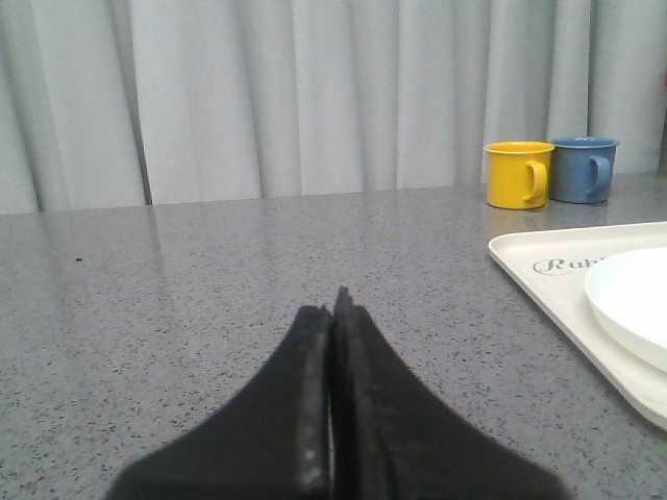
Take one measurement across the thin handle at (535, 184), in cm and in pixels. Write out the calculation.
Physical size ≈ 4.5 cm
Opposite edges: (534, 200), (537, 161)
Size in pixels = sqrt((537 - 534)^2 + (200 - 161)^2) = 39 px
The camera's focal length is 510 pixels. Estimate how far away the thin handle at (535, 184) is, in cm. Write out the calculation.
Depth = focal length * physical size / size in pixels = 510 * 4.5 / 39 = 58.8 cm
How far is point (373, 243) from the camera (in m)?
0.514
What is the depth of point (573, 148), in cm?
57.7
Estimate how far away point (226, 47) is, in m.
0.653
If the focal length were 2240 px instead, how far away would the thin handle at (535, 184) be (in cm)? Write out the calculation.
Depth = focal length * physical size / size in pixels = 2240 * 4.5 / 39 = 258.5 cm
